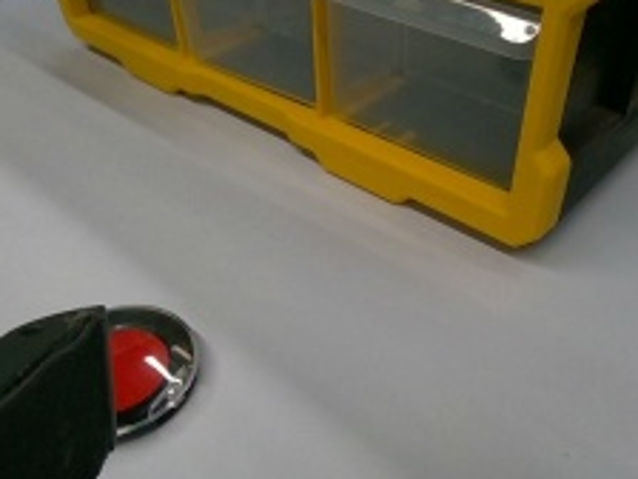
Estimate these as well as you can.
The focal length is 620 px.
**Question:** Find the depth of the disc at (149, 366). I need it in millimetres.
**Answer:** The camera is 232 mm from the disc at (149, 366).

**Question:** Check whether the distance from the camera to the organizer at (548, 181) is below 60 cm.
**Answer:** yes

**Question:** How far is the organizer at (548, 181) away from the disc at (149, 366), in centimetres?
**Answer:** 17.1 cm

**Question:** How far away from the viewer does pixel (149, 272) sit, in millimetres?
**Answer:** Roughly 284 mm.

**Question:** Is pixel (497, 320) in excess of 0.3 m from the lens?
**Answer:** no

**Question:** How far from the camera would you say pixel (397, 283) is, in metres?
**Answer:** 0.266 m.

